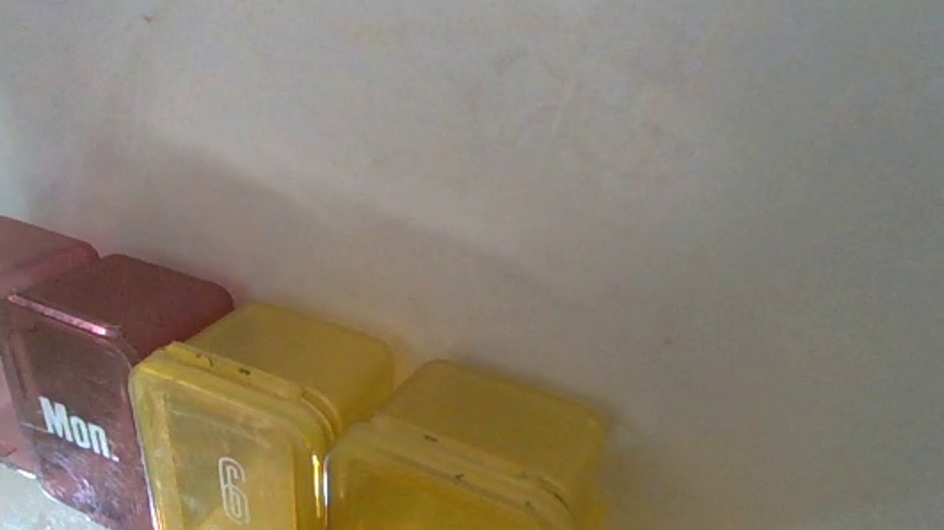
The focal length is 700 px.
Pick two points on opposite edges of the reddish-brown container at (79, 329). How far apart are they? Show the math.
Real span ≈ 4.0 cm
Edges: (52, 494), (130, 258)
Span in pixels = sqrt((130 - 52)^2 + (494 - 258)^2) = 249 px
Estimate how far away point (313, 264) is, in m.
0.10
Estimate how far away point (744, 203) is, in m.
0.07
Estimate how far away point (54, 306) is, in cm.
9.6
